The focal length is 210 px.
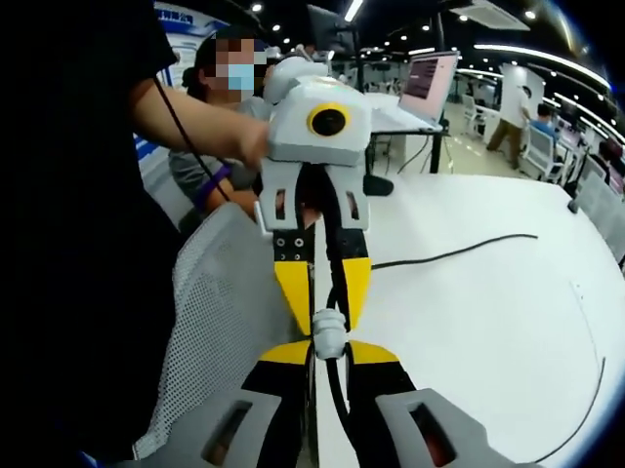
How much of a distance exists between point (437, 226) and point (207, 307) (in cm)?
42.3

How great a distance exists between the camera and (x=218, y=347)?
7.31 inches

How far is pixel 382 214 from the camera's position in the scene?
0.429 m

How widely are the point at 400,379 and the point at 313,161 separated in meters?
0.151

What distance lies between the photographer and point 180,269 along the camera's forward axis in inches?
7.21

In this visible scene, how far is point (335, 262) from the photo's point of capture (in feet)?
0.468

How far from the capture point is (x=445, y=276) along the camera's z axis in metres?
0.295

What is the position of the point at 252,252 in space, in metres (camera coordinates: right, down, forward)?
(-0.097, 0.015, 0.278)

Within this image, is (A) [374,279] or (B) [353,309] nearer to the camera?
(B) [353,309]

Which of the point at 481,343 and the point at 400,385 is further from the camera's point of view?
the point at 481,343

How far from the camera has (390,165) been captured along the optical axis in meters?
2.053

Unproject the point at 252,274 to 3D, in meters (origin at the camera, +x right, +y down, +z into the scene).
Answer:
(-0.094, 0.045, 0.266)

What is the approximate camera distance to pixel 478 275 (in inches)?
11.08

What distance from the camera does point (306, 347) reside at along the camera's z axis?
96 millimetres

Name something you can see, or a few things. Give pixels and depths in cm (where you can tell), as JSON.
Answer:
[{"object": "laptop", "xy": [430, 82], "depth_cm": 40.7}, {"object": "black cable", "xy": [339, 393]}, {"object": "small white cable gland", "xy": [331, 332]}]

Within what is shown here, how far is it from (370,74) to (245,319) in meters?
5.830

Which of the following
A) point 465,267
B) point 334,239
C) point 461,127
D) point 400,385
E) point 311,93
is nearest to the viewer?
point 400,385

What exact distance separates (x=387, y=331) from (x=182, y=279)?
26.1cm
